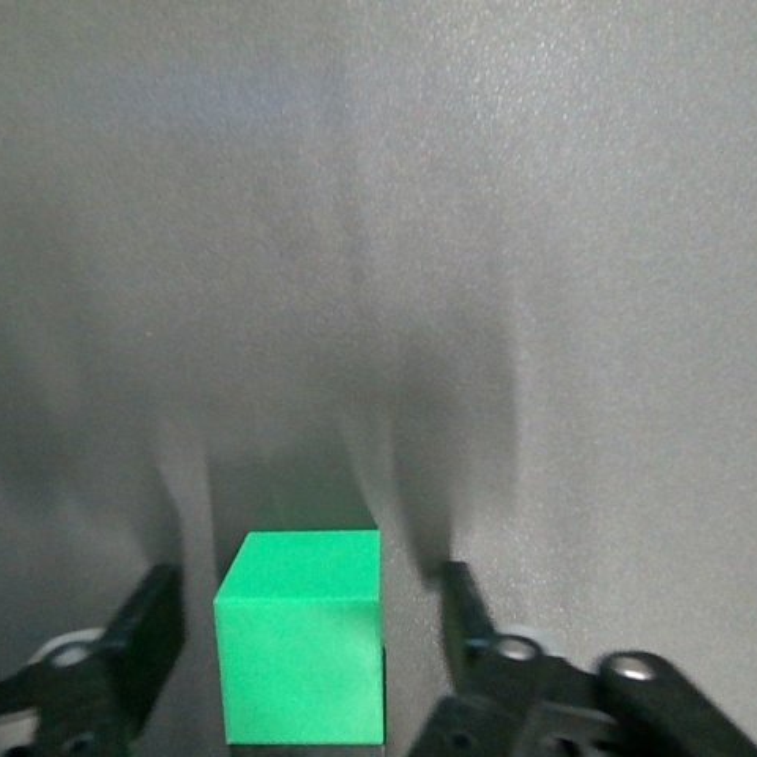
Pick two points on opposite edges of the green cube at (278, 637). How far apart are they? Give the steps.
Physical size ≈ 3.4 cm
Endpoints: (216, 637), (382, 637)
Size in the image = 382 - 216 = 166 px
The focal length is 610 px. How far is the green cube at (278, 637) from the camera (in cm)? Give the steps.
Depth = focal length · physical size / size in the image = 610 · 3.4 / 166 = 12.5 cm
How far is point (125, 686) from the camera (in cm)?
11.7
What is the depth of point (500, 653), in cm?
11.2
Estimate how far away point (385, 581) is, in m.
0.162
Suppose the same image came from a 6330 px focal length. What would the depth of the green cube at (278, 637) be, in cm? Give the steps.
Depth = focal length · physical size / size in the image = 6330 · 3.4 / 166 = 129.7 cm
